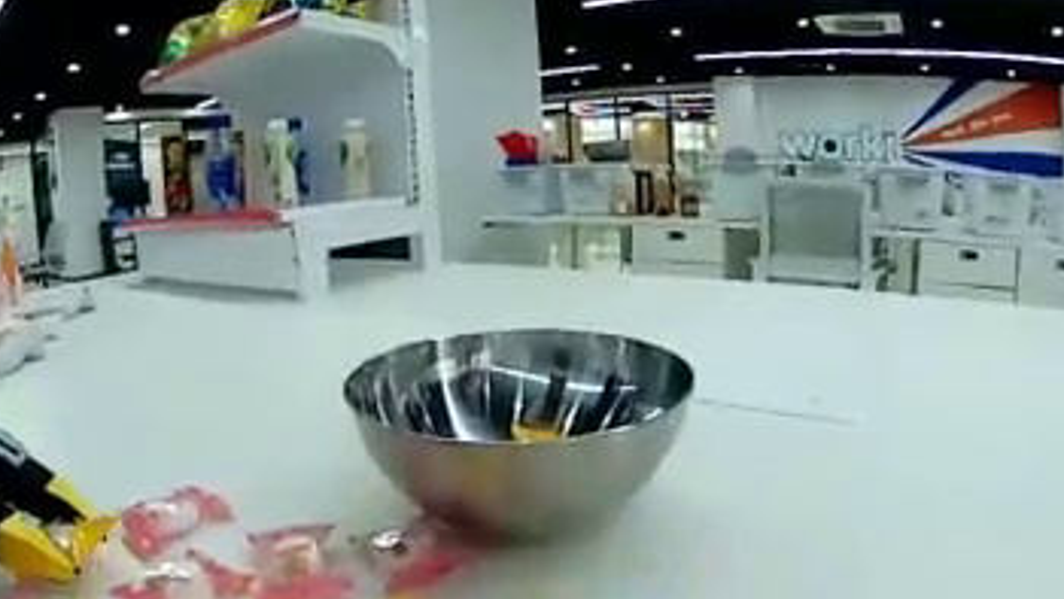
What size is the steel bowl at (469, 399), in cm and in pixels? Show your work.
Physical span ≈ 15.6 cm
Edges: (360, 434), (676, 434)
Span in the image = 676 - 360 = 316 px
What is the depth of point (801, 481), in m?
0.371
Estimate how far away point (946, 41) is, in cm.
460.3
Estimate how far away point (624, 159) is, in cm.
281.1
